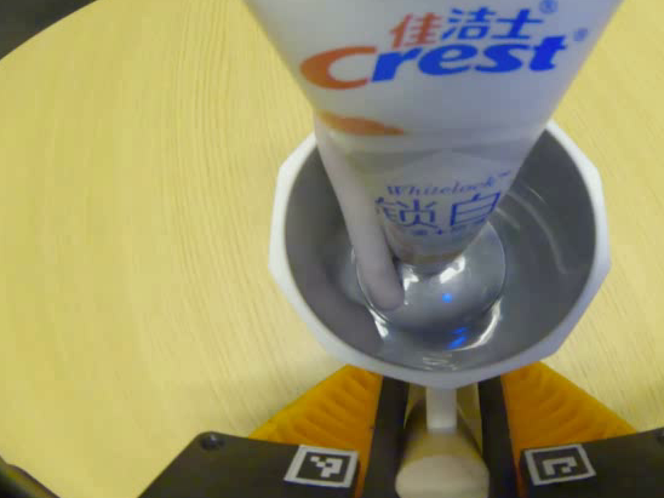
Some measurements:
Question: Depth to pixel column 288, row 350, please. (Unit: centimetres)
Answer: 20.7 cm, roughly.

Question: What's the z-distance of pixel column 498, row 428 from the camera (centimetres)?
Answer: Somewhere near 8.7 cm.

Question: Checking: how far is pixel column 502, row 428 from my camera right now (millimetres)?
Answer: Estimated at 86 mm.

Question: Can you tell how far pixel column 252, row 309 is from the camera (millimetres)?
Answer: Looks like 216 mm.

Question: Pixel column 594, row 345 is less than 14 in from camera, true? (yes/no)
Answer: Yes.

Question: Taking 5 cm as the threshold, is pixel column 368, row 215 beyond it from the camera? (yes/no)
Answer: Yes.

